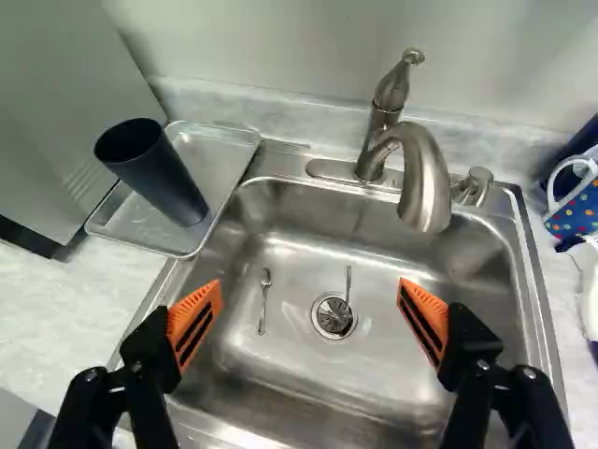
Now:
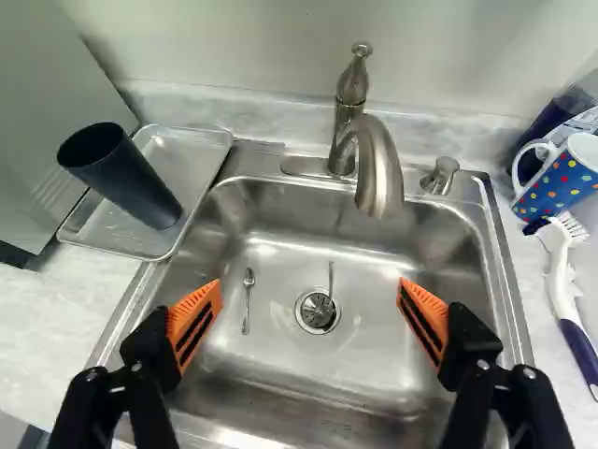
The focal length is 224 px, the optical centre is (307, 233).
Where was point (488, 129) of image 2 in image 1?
[523, 141]
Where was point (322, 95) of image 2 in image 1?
[355, 99]
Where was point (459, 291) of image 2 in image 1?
[484, 305]
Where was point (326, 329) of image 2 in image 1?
[342, 335]
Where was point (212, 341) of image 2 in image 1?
[228, 341]
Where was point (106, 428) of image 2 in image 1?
on the gripper
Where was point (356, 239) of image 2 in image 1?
[376, 246]
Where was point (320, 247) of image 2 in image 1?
[338, 251]
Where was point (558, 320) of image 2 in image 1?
[589, 342]
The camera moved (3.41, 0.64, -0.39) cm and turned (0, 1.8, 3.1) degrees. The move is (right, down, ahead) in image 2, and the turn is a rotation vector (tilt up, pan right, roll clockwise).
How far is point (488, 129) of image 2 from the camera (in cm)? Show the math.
Match in image 1: (523, 141)
Lens distortion: too large to triangulate
Estimated depth ≈ 42.1 cm
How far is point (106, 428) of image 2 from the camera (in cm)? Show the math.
Match in image 1: it moves with the camera, so can't triangulate
Estimated depth ≈ 9.6 cm
